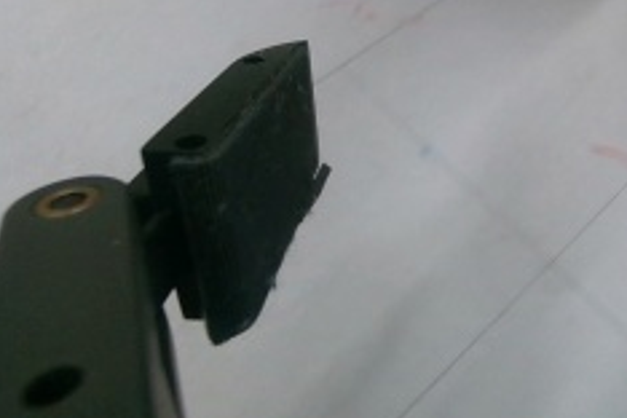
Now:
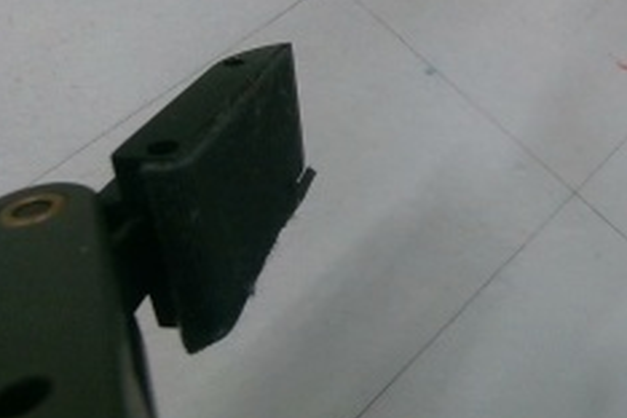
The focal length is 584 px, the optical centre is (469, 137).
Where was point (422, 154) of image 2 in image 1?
[417, 225]
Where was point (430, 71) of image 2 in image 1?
[425, 150]
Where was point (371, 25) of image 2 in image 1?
[374, 108]
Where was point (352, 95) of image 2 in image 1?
[356, 171]
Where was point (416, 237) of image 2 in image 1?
[410, 301]
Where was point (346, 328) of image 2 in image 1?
[347, 383]
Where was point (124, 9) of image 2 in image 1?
[156, 90]
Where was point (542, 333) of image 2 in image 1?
[520, 390]
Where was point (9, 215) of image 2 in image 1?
on the gripper
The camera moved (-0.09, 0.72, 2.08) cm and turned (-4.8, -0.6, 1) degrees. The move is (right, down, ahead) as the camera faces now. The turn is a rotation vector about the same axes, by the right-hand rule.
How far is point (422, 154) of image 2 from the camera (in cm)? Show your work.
Match in image 1: (417, 225)
Lens distortion: small
Without the rotation = (417, 225) rotated by (4.8, 0.6, -1) degrees = (425, 176)
Shift in y = 176 - 154 = 22 px
Pixels from centre = 176 - 137 = 39 px
Depth = (focal length × move down - pixels from centre × move ahead) / shift = (584 × 0.72 - 39 × 2.08) / 22 = (420.48 - 81.12) / 22 = 339.36 / 22 = 15.4 cm
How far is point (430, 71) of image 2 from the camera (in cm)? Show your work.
Match in image 1: (425, 150)
Lens distortion: small
Without the rotation = (425, 150) rotated by (4.8, 0.6, -1) degrees = (431, 102)
Shift in y = 102 - 71 = 31 px
Pixels from centre = 102 - 137 = -35 px
Depth = (focal length × move down - pixels from centre × move ahead) / shift = (584 × 0.72 - (-35) × 2.08) / 31 = (420.48 - (-72.8)) / 31 = 493.28 / 31 = 15.9 cm
